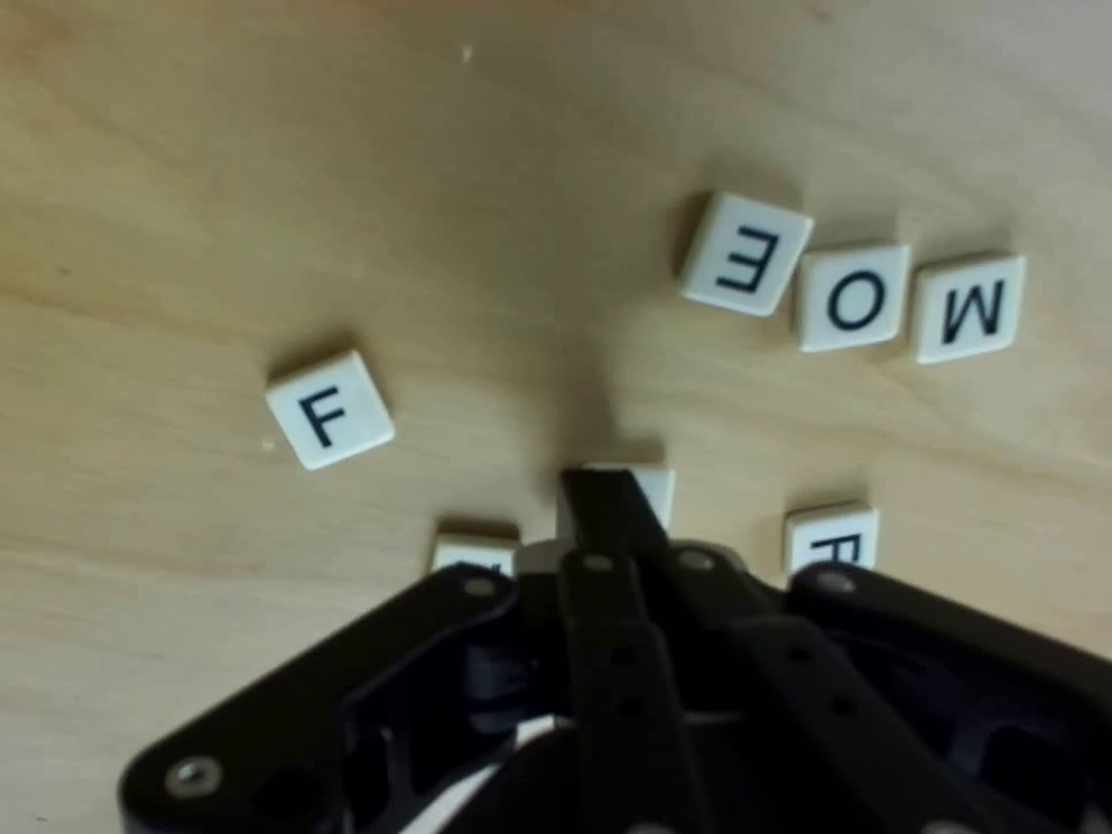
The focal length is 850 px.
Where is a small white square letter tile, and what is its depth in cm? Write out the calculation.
Location: (966, 311)
Edges: (914, 309), (1019, 309)
Size in the image = 1019 - 914 = 105 px
True size ~ 2.1 cm
Depth = focal length * true size / size in the image = 850 * 2.1 / 105 = 17.0 cm
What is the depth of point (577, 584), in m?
0.12
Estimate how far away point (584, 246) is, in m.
0.15
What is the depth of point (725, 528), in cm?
18.5
